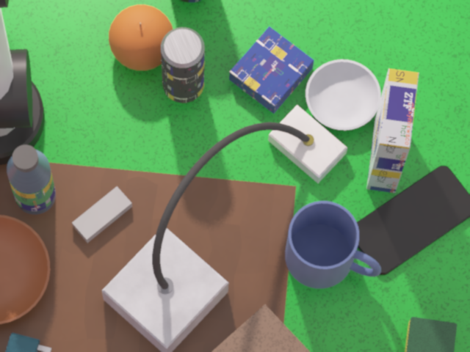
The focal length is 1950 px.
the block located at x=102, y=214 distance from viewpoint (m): 2.4
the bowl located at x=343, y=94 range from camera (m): 2.5
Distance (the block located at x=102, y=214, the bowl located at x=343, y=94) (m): 0.3
